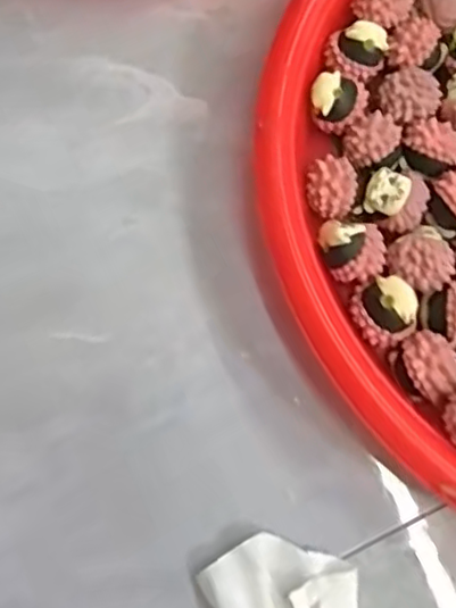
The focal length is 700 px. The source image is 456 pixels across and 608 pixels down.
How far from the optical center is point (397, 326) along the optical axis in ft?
0.699

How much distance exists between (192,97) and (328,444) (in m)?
0.122

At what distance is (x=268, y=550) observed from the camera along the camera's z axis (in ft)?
0.724

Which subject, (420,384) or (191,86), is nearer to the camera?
(420,384)

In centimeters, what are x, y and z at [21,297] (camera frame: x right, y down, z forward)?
(-6.7, -0.3, 23.2)

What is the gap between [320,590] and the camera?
0.219 metres

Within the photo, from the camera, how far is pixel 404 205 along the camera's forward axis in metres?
0.216

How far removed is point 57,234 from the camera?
236mm

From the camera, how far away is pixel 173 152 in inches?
9.36

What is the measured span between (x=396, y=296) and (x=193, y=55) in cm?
11.1

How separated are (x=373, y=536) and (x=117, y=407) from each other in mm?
84

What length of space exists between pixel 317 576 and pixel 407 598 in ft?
0.089

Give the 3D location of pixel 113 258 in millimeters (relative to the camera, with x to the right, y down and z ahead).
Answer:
(-38, -16, 235)

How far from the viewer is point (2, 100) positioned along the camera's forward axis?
239 millimetres

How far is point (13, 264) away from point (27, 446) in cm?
5.6

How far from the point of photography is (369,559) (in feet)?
0.738

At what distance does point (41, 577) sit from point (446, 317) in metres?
0.139

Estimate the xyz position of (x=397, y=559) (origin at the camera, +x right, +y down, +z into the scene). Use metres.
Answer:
(0.049, 0.071, 0.225)

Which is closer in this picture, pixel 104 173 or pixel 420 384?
pixel 420 384

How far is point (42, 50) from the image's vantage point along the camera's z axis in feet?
0.794
